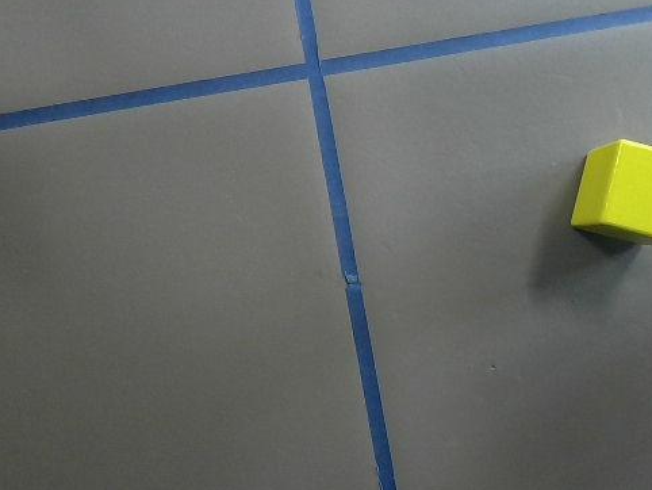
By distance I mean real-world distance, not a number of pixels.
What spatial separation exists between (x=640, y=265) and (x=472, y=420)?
0.470ft

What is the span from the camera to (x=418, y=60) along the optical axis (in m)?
0.390

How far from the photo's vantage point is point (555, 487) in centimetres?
38.6

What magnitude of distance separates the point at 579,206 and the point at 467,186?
0.069 metres

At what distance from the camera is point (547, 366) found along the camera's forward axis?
15.22 inches

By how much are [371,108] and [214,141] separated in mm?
99

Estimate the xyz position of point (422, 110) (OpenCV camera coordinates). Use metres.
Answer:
(0.061, -0.084, 0.389)

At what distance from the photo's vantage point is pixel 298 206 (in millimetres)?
392

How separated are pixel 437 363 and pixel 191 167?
0.640ft

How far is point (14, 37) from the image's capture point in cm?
39.8

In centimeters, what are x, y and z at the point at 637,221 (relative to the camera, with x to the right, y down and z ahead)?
(17.1, -1.3, 33.6)

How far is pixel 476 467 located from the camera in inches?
15.28

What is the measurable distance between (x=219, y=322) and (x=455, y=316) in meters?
0.145

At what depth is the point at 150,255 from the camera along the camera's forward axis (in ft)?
1.296

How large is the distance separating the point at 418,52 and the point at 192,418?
0.267 m

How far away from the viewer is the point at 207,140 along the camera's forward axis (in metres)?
0.394

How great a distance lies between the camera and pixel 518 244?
387 mm

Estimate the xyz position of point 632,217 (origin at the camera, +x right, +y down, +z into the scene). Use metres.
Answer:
(0.168, -0.015, 0.336)
